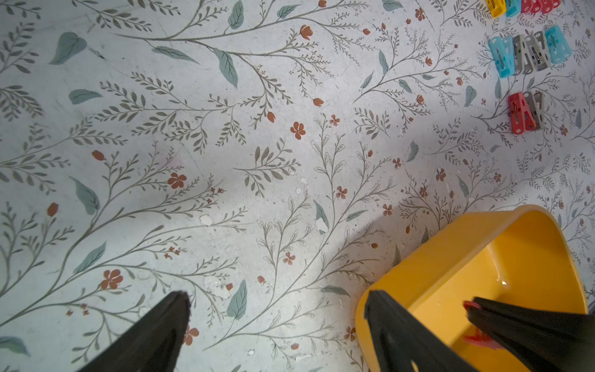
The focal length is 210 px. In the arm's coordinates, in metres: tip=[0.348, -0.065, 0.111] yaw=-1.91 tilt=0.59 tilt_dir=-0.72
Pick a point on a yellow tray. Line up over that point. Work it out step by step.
Yellow tray: pixel (499, 256)
Where the gripper would land: (259, 247)
Offset right in the picture ~ 0.329 m
Offset up in the picture ~ -0.030 m
Picture right, in the arm's axes = (cos(yaw), sin(yaw)) = (cos(-1.91), sin(-1.91)) = (-0.333, -0.943)
Picture up, in the arm's axes = (-sin(yaw), cos(yaw)) = (0.943, -0.333)
Move = offset right * picture right + offset up * picture up = 0.329 * (-0.333, -0.943) + (-0.030) * (0.943, -0.333) = (-0.138, -0.300) m
Goal = tip + move = (0.348, -0.065) + (-0.138, -0.300) = (0.210, -0.365) m
Length of the move = sqrt((-0.138)**2 + (-0.300)**2) = 0.330 m
Lined up to begin with (within 0.02 m)? 0.330 >= 0.02, so no
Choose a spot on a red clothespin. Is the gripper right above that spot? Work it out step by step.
Red clothespin: pixel (521, 117)
Where the gripper would land: (259, 247)
Offset right in the picture ~ 0.384 m
Offset up in the picture ~ 0.157 m
Picture right, in the arm's axes = (cos(yaw), sin(yaw)) = (cos(-1.91), sin(-1.91)) = (-0.333, -0.943)
Picture up, in the arm's axes = (-sin(yaw), cos(yaw)) = (0.943, -0.333)
Move = offset right * picture right + offset up * picture up = 0.384 * (-0.333, -0.943) + 0.157 * (0.943, -0.333) = (0.020, -0.414) m
Goal = tip + move = (0.348, -0.065) + (0.020, -0.414) = (0.368, -0.479) m
Length of the move = sqrt(0.020**2 + (-0.414)**2) = 0.414 m
Lined up (within 0.02 m)? 0.414 >= 0.02, so no
